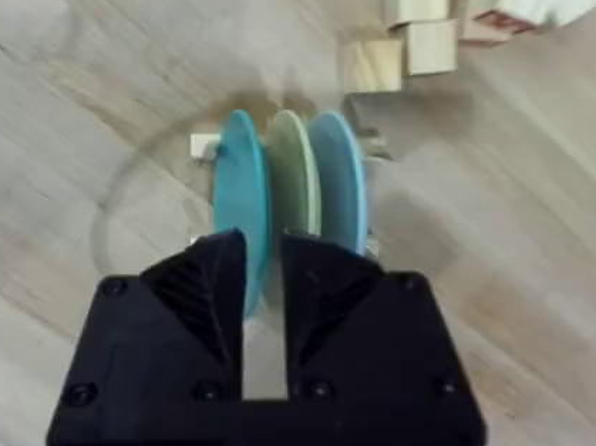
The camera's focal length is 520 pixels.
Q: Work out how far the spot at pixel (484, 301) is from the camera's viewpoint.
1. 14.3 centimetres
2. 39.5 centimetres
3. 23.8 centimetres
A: 2
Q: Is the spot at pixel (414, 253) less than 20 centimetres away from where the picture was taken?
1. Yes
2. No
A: 2
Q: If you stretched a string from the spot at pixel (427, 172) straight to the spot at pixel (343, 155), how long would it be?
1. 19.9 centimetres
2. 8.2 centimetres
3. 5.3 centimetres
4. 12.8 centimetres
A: 4
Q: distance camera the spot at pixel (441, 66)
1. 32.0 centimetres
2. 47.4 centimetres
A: 1
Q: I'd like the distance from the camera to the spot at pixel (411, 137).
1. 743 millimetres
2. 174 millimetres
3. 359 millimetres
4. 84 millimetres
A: 3
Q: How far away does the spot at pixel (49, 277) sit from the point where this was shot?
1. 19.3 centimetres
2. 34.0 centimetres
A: 2
